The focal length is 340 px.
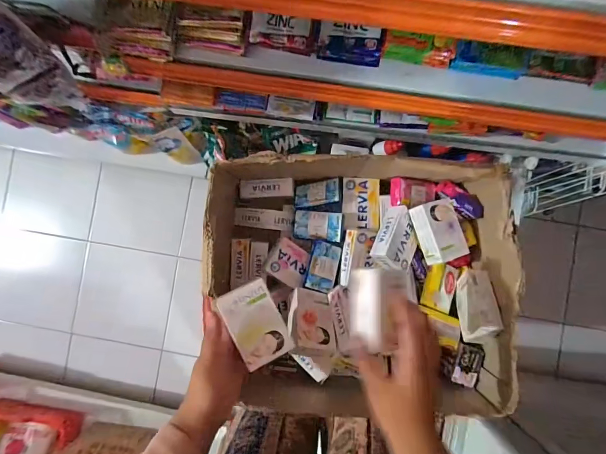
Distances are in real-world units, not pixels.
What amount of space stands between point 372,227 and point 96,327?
101.6 cm

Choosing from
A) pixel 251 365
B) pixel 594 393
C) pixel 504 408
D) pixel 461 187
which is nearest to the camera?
pixel 251 365

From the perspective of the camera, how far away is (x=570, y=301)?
1011 mm

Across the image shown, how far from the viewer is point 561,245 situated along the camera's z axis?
1028mm

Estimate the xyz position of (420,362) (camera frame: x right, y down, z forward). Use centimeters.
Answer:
(12.4, 14.3, 35.5)

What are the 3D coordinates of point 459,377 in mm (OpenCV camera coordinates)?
(233, 224, 503)

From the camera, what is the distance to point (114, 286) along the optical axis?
1.14 metres

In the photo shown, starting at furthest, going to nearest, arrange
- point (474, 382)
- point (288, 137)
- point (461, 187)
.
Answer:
point (288, 137) → point (461, 187) → point (474, 382)

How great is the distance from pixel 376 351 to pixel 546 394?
3.369ft

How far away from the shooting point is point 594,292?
0.97m

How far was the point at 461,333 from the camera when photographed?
519 mm

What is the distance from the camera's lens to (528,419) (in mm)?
1057

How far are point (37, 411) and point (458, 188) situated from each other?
1.15 meters

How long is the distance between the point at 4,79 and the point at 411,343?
1.911 ft

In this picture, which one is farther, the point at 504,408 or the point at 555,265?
the point at 555,265

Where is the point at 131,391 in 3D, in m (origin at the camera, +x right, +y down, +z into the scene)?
(-0.588, 0.564, 1.157)

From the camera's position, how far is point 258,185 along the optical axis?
585 millimetres

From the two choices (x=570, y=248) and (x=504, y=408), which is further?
(x=570, y=248)

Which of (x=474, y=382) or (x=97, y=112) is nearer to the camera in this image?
(x=474, y=382)

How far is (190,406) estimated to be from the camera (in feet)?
1.15

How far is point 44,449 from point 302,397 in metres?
0.71

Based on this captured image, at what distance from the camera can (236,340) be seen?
39.2cm

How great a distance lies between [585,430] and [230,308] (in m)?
1.16
